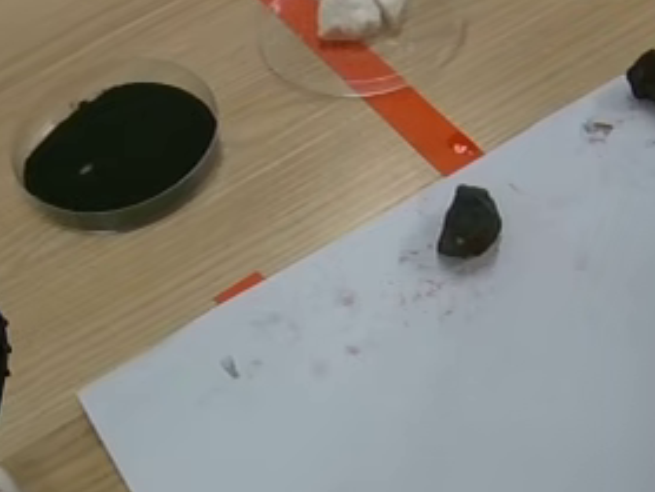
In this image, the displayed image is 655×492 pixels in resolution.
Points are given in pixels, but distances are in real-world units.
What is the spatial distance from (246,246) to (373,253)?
0.049 meters

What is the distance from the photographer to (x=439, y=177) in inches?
14.46

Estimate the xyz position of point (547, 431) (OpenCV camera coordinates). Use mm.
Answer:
(70, 60, 296)

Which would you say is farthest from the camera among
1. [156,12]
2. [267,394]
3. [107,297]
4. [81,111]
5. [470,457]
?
[156,12]

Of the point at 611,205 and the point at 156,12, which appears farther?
the point at 156,12

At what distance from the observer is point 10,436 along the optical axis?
31.2cm

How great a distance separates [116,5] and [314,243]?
18.2cm

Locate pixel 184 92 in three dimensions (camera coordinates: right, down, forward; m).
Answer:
(-0.062, -0.066, 0.407)

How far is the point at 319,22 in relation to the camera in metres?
0.417

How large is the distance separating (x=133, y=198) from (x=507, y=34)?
0.177 meters

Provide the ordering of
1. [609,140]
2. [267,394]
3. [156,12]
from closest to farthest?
[267,394] < [609,140] < [156,12]

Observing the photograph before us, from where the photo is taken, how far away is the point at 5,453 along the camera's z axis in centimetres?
30.8

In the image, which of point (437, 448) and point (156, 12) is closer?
point (437, 448)

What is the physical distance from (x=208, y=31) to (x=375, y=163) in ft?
0.384

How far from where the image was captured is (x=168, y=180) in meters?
0.376

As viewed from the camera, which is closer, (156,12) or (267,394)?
(267,394)

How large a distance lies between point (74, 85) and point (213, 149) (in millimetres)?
83

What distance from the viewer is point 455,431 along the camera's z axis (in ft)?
0.982

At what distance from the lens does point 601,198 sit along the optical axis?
35.3cm

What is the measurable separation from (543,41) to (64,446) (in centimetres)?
25.9

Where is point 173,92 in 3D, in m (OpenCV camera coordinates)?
(-0.068, -0.066, 0.409)

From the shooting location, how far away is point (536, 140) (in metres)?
0.374

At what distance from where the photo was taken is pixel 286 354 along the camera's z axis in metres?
0.323
